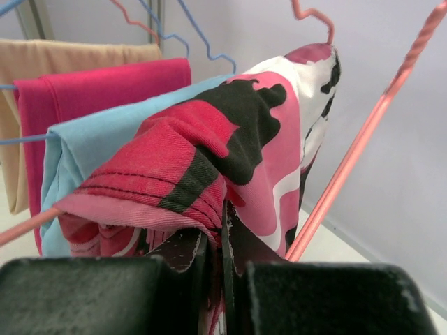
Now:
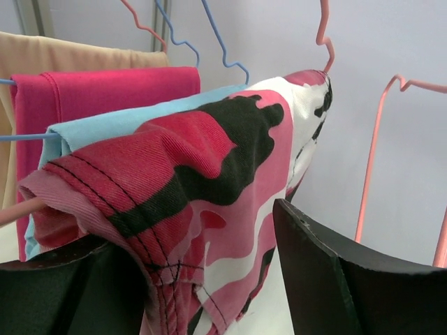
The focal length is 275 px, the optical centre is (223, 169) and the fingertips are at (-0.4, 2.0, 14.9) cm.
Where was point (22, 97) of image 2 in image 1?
[24, 100]
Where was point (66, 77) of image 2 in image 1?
[61, 79]
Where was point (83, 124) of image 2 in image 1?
[79, 124]
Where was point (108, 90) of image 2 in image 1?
[102, 87]
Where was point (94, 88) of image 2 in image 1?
[89, 87]
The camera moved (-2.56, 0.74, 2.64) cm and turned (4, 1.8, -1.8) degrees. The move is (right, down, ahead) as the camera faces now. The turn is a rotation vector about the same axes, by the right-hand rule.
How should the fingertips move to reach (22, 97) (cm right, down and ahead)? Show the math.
Match in image 1: (24, 100)
Lens distortion: small
With the camera's turn undone = (24, 100) rotated by (-4, -1.8, 1.8) degrees = (16, 112)
Parallax in y = 112 - 97 = 15 px
Pixels from centre = 112 - 169 = -57 px
Depth = (focal length * move down - pixels from centre * move ahead) / parallax = (275 * 0.74 - (-57) * 2.64) / 15 = (203.5 - (-150.48)) / 15 = 353.98 / 15 = 23.6 cm
Right of the camera ~ -17.5 cm
Down from the camera ~ -6.3 cm
Offset = (right, down, depth) - fingertips = (-17.5, -6.3, 23.6) - (-0.4, 2.0, 14.9) = (-17.1, -8.3, 8.7) cm
Is that point where the fingertips would close? no
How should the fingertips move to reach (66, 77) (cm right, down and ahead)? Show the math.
Match in image 1: (61, 79)
Lens distortion: small
With the camera's turn undone = (61, 79) rotated by (-4, -1.8, 1.8) degrees = (55, 93)
Parallax in y = 93 - 77 = 16 px
Pixels from centre = 93 - 169 = -76 px
Depth = (focal length * move down - pixels from centre * move ahead) / parallax = (275 * 0.74 - (-76) * 2.64) / 16 = (203.5 - (-200.64)) / 16 = 404.14 / 16 = 25.3 cm
Right of the camera ~ -14.7 cm
Down from the camera ~ -8.6 cm
Offset = (right, down, depth) - fingertips = (-14.7, -8.6, 25.3) - (-0.4, 2.0, 14.9) = (-14.3, -10.6, 10.4) cm
Is that point where the fingertips would close? no
